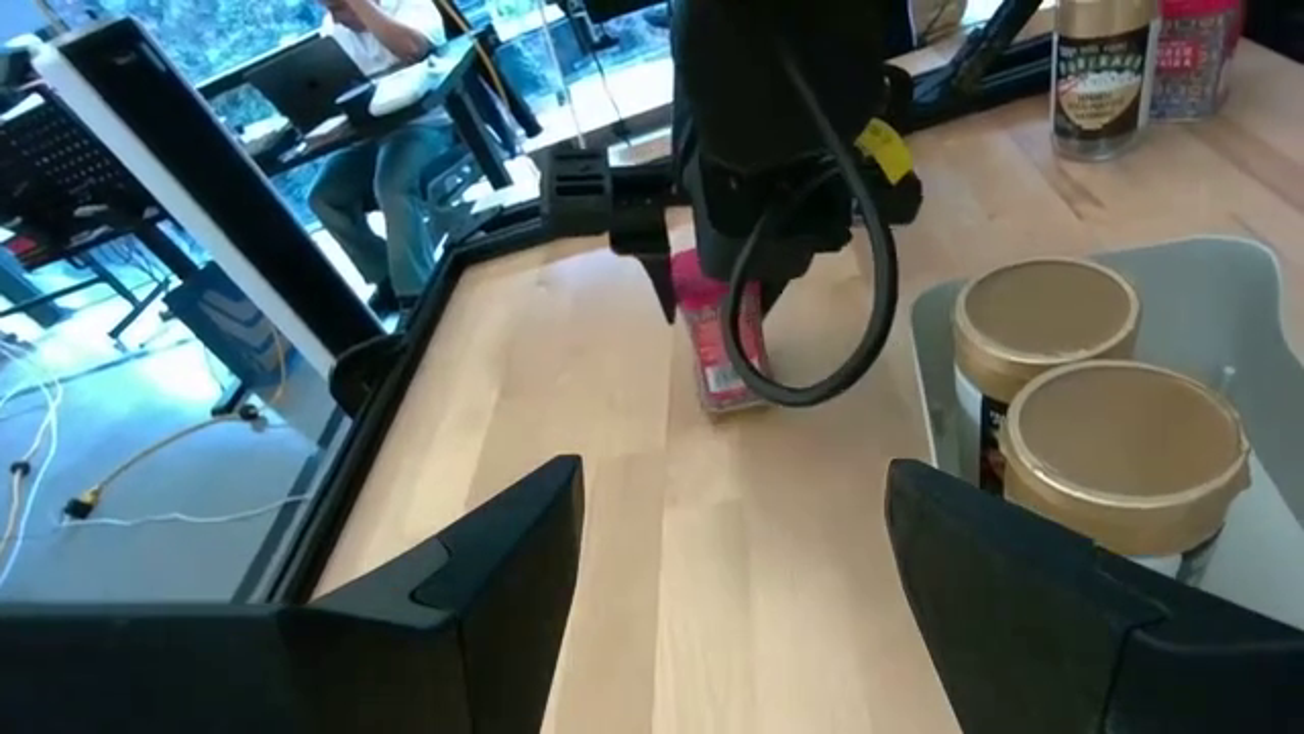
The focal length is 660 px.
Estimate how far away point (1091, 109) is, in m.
0.440
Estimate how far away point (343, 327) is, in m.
1.361
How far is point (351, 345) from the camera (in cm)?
138.3
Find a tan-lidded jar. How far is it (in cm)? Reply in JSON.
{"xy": [1048, 312], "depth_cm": 23.1}
